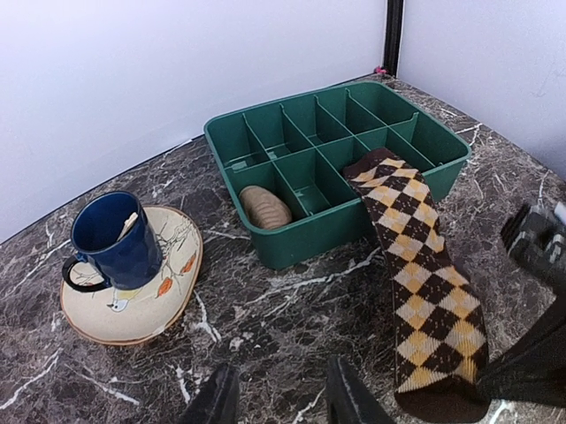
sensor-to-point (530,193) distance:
38 centimetres
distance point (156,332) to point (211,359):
6 centimetres
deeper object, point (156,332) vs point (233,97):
point (233,97)
